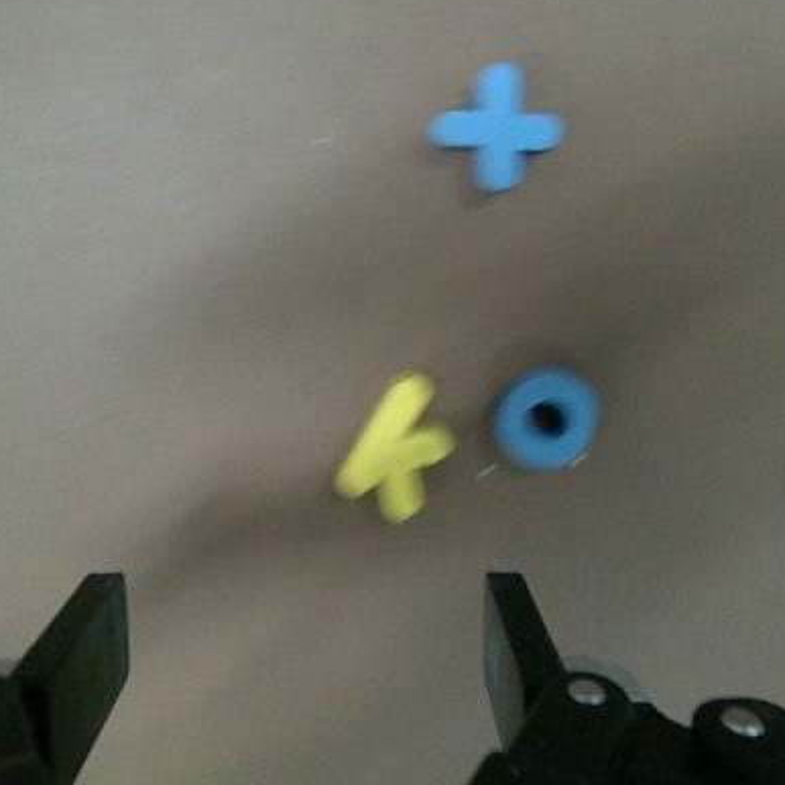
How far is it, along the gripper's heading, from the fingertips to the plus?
3.8 centimetres
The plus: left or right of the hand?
Right
